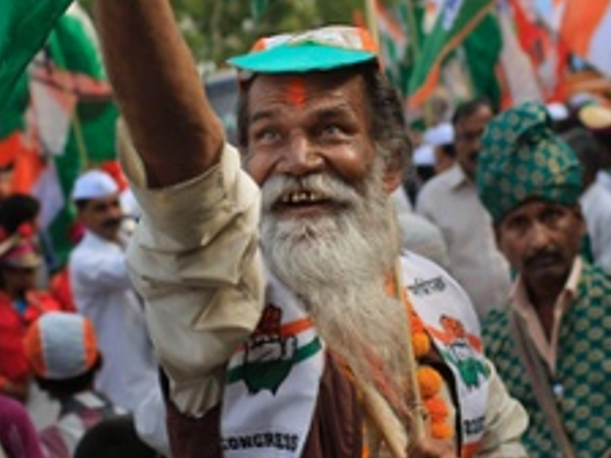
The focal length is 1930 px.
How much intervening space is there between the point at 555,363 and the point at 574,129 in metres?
5.80

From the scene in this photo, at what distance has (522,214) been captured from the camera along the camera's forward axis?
18.3 feet

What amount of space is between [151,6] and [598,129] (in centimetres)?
956

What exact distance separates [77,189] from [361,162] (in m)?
7.04

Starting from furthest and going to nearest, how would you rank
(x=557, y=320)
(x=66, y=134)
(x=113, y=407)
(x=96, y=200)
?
(x=66, y=134)
(x=96, y=200)
(x=113, y=407)
(x=557, y=320)

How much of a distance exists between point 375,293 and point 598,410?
2.03 metres

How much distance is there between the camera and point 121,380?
31.0 feet

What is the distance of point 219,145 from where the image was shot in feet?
9.92

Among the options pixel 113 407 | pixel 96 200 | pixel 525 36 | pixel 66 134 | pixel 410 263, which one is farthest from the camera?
pixel 525 36

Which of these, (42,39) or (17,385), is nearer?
(42,39)

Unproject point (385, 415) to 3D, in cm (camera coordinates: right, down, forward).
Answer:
(14, 33, 339)

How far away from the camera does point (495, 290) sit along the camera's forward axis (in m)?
9.29

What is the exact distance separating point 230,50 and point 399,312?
44.2m

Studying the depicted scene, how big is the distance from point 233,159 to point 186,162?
0.45 feet

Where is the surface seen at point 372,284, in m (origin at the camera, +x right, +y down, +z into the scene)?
(0.12, 0.10, 3.50)

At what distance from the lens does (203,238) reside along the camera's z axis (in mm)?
3083

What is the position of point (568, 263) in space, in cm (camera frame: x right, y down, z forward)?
(75, 10, 552)

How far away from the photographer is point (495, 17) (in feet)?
49.9

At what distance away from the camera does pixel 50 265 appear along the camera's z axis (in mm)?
13915

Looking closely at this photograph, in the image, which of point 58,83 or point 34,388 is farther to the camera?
point 58,83

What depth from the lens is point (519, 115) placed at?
5680 mm

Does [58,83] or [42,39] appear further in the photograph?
[58,83]

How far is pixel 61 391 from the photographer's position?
8.00 meters
